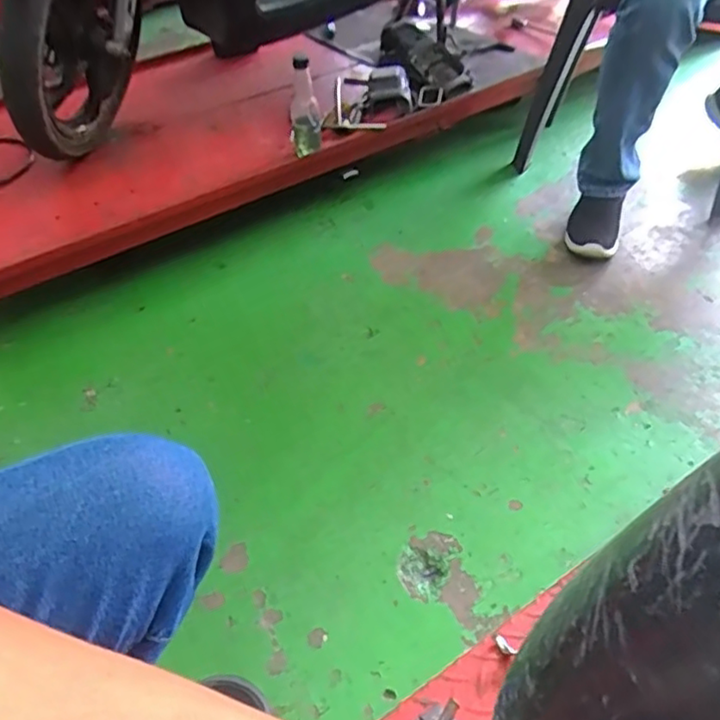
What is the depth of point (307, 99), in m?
1.202
